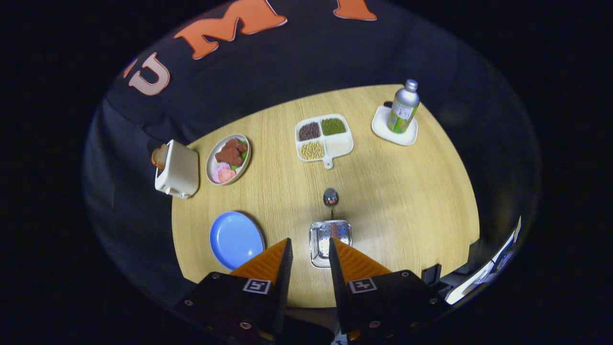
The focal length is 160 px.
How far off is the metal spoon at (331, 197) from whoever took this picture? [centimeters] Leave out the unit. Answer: 35.2
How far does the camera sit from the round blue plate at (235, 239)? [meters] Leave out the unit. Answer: 0.387
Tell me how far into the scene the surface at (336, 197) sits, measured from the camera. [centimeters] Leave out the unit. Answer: 35.6
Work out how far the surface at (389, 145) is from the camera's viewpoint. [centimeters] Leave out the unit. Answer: 38.1
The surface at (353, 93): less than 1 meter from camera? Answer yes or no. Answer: Yes
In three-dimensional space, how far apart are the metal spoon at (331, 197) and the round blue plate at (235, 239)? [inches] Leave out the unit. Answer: 12.0
